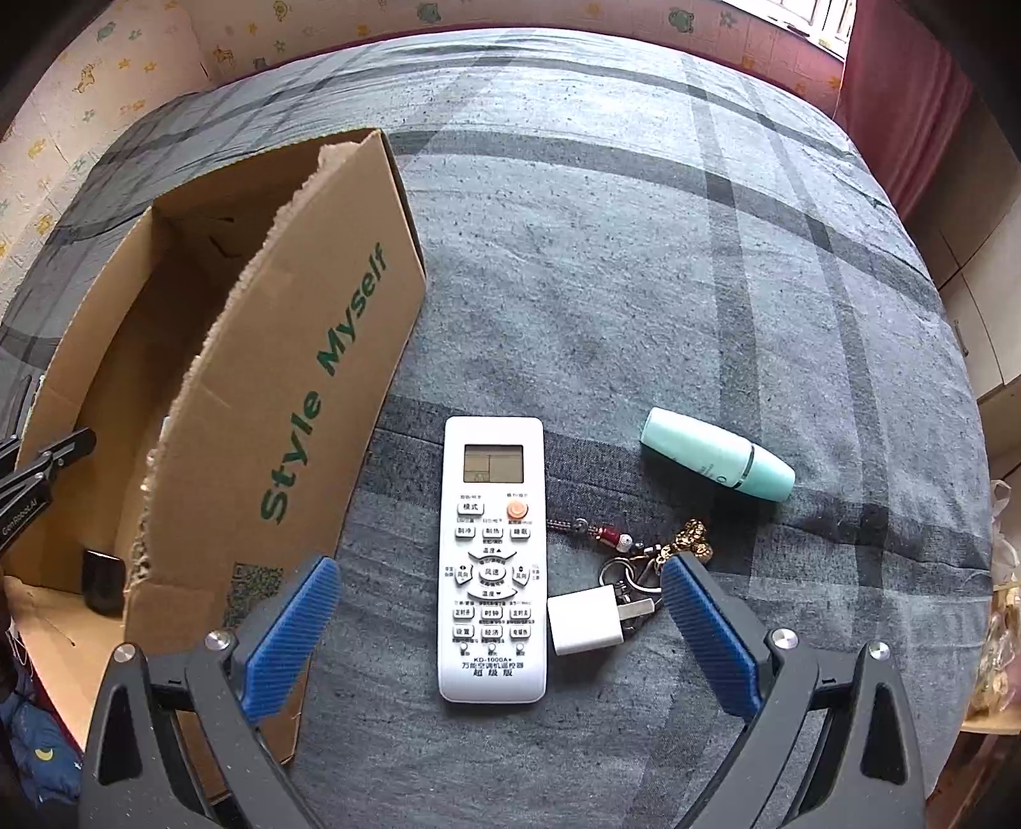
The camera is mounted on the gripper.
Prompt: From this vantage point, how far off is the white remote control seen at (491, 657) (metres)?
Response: Approximately 0.149 m.

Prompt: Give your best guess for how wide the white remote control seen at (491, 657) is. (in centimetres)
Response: Approximately 4.6 cm.

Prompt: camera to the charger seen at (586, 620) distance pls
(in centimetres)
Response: Approximately 14.8 cm.

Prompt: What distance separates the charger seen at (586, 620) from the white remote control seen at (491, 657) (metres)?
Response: Approximately 0.043 m.

